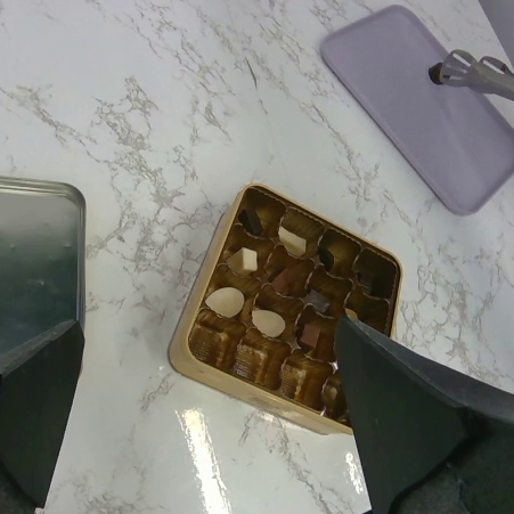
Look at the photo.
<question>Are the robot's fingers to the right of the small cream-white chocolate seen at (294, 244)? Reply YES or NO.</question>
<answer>NO</answer>
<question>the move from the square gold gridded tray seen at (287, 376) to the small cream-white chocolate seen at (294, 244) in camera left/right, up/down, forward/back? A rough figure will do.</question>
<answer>1 inch right / 5 inches up / 2 inches forward</answer>
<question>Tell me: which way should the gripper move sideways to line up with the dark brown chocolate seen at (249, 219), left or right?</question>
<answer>Right</answer>
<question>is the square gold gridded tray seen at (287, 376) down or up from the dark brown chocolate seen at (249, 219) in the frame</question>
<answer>Down</answer>
